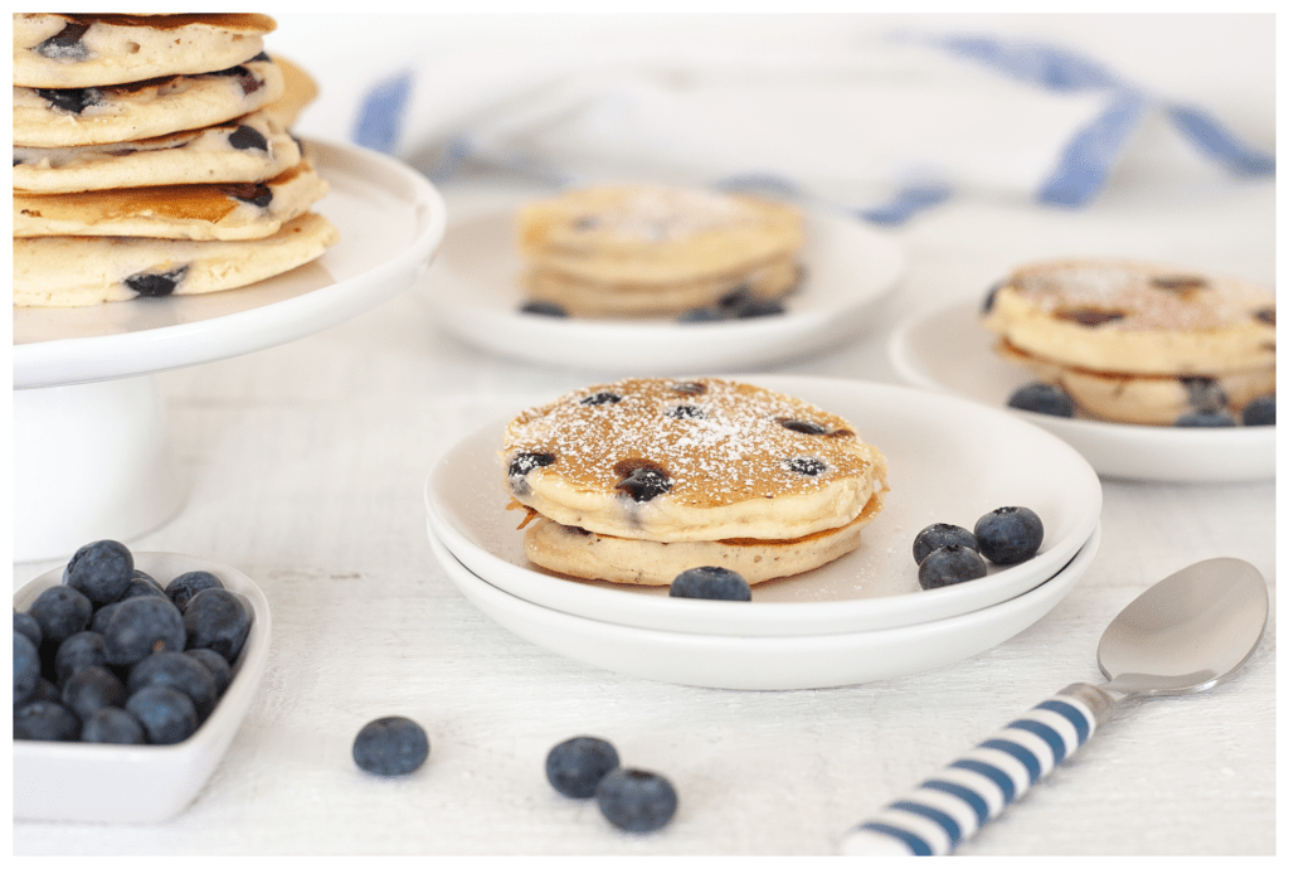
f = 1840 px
quick check: the spot at pixel (125, 717) or the white plate seen at (849, 588) closer to cam?
the spot at pixel (125, 717)
Need depth of the spoon from the camera. Give it in cm.
36.3 cm
Depth-wise, how much farther is the spot at pixel (310, 525) than the spot at pixel (1025, 537) (cm)?
7.1 cm
Distance of the blueberry pancake seen at (689, 481) from the lens (cm)?
39.5 cm
The spot at pixel (494, 392) — depth (cm)?
56.8 cm
Could you work out the distance between the spoon seen at (1055, 728) and the white plate seen at (849, 588) (cm)?
6.0 cm
What distance separates the spot at pixel (125, 717) from the blueberry pancake seen at (689, 481) (cm)?
12.6 cm
Roughly how far is the spot at pixel (1025, 537) from the spot at pixel (494, 392) in the actual scene (cm)?
21.5 cm
